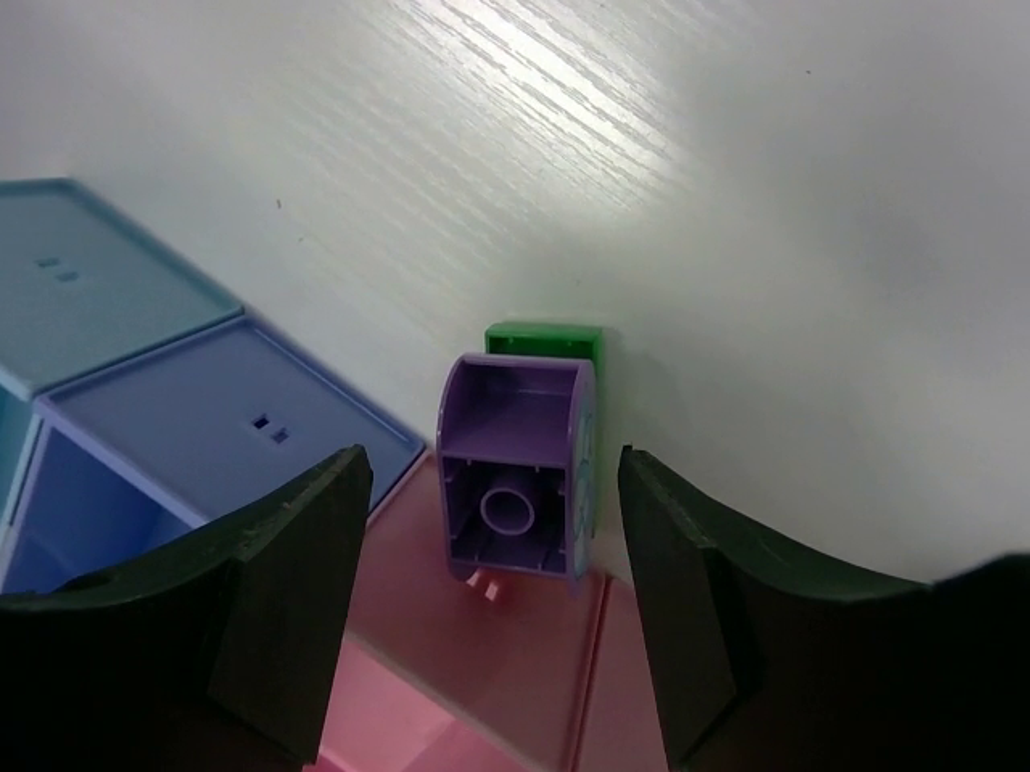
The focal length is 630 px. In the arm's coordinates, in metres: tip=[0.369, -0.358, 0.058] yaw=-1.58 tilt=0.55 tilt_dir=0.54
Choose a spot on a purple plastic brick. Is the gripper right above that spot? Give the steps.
Purple plastic brick: at (517, 414)
Spot straight below the gripper: (492, 465)
Offset right in the image ≈ 0.006 m
Offset up in the image ≈ 0.013 m
Image right, in the arm's axes = (cos(yaw), sin(yaw)) = (cos(-1.58), sin(-1.58)) = (-0.009, -1.000)
Image up, in the arm's axes = (-sin(yaw), cos(yaw)) = (1.000, -0.009)
Move = offset right × image right + offset up × image up = 0.006 × (-0.009, -1.000) + 0.013 × (1.000, -0.009) = (0.013, -0.006) m
Goal = tip + move = (0.369, -0.358) + (0.013, -0.006) = (0.382, -0.364) m
Length of the move = √(0.013² + (-0.006)²) = 0.014 m
Lined up (within 0.02 m)? 0.014 < 0.02, so yes
